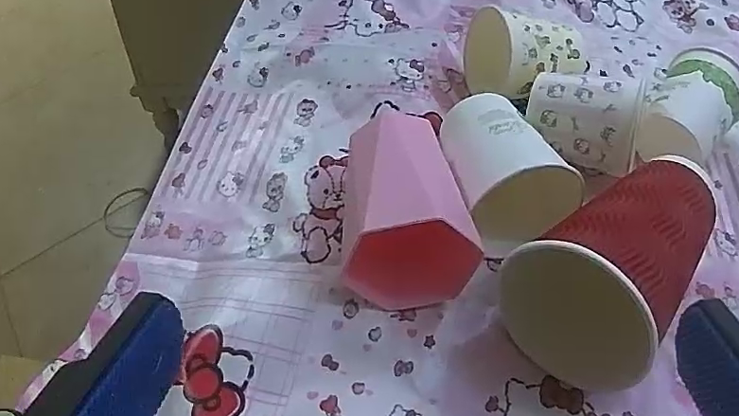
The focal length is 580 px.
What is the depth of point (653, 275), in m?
0.24
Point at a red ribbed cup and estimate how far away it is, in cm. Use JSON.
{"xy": [624, 265], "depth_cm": 23.5}
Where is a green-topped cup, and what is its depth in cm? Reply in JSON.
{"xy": [696, 101], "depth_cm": 37.0}
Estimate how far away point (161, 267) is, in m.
0.32
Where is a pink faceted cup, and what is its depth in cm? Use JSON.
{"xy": [407, 208], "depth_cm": 26.6}
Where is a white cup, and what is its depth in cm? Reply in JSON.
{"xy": [513, 169], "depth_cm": 29.7}
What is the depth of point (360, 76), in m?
0.42
